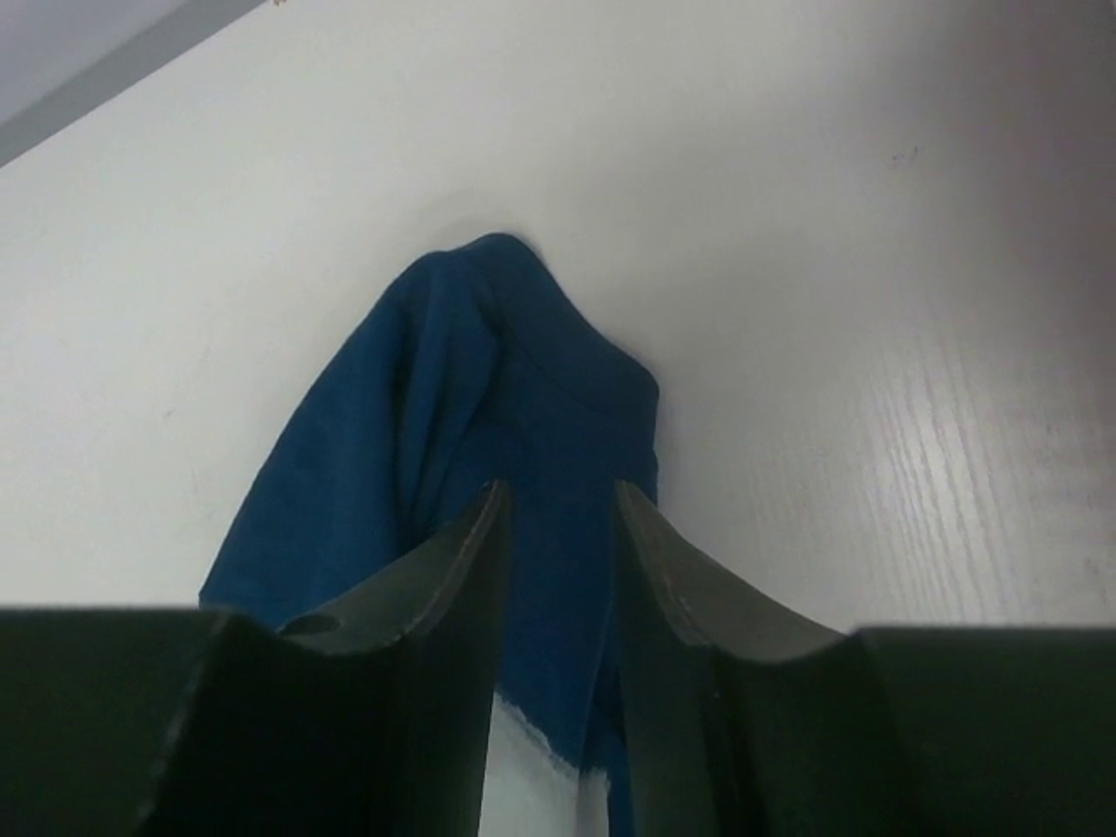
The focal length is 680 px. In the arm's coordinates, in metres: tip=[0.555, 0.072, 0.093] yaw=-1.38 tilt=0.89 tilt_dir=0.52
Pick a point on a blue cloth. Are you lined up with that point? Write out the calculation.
Blue cloth: pixel (475, 379)
Going straight down, the gripper lands at: (629, 476)
Error right in the picture ≈ -0.048 m
Error up in the picture ≈ 0.029 m
Picture right, in the arm's axes = (cos(yaw), sin(yaw)) = (cos(-1.38), sin(-1.38)) = (0.190, -0.982)
Picture up, in the arm's axes = (-sin(yaw), cos(yaw)) = (0.982, 0.190)
Move = error right * picture right + error up * picture up = -0.048 * (0.190, -0.982) + 0.029 * (0.982, 0.190) = (0.019, 0.053) m
New position = tip + move = (0.555, 0.072) + (0.019, 0.053) = (0.574, 0.125) m
Distance to move = sqrt(0.019^2 + 0.053^2) = 0.056 m
Lined up (within 0.02 m)? 0.056 >= 0.02, so no
